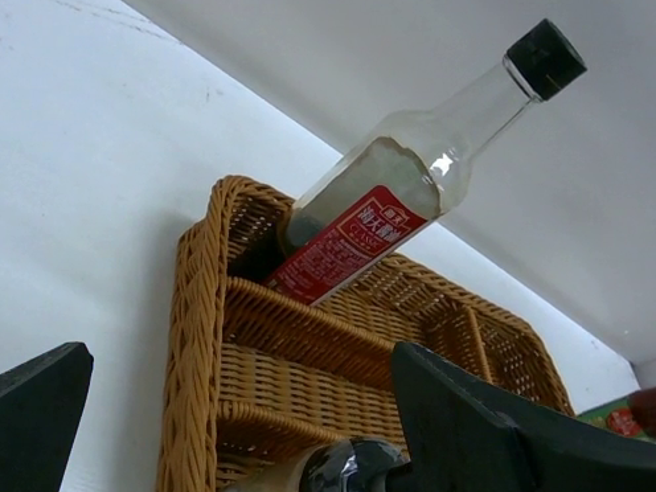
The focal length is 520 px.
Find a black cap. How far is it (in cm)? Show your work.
Pixel: (545, 57)
Edge pixels: (526, 34), (566, 85)
Size in the image = √((566 − 526)² + (85 − 34)²) = 65 px
True size ≈ 3.0 cm
Depth = focal length × true size / size in the image = 520 × 3.0 / 65 = 24.0 cm
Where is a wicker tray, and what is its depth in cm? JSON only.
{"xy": [274, 376], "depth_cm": 37.0}
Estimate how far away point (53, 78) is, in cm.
41.3
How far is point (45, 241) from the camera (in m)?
0.331
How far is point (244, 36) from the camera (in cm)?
58.3
